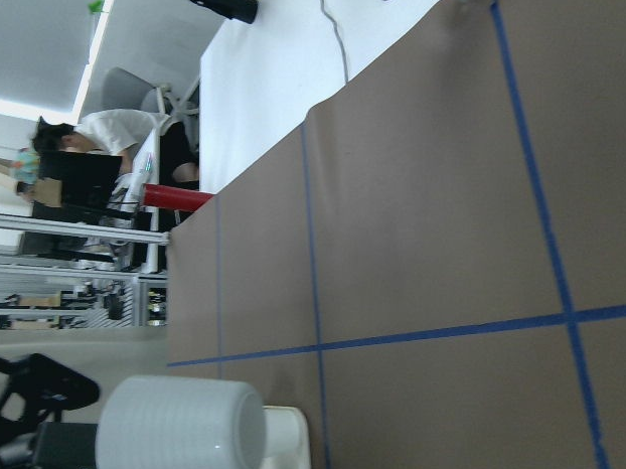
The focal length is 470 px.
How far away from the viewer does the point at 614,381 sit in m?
0.382

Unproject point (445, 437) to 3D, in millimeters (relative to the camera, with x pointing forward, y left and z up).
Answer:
(516, -146, -224)

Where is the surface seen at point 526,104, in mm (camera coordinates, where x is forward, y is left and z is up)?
(473, -218, 133)

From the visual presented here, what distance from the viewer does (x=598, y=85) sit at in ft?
1.363

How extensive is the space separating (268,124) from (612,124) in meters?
0.897

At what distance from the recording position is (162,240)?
56.81 inches

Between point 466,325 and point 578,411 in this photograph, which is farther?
point 466,325

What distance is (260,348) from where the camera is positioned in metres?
0.899

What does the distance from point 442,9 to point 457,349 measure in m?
0.415

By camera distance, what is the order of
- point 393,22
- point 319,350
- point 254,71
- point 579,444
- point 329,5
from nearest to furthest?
1. point 579,444
2. point 319,350
3. point 393,22
4. point 329,5
5. point 254,71

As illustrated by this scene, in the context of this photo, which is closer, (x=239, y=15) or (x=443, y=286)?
(x=443, y=286)

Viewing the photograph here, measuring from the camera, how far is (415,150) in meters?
0.600

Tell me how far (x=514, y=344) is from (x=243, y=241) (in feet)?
2.159

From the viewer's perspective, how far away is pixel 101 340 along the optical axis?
5.974 ft

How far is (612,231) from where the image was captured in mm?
394

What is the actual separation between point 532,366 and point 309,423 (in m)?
0.403

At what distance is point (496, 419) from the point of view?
467 millimetres

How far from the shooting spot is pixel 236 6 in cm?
130.0

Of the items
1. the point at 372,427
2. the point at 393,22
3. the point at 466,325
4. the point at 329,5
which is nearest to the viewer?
the point at 466,325

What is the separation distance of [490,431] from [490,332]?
0.098 metres

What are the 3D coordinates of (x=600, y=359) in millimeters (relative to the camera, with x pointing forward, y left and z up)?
(393, -242, -106)

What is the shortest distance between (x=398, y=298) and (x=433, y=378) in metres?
0.108
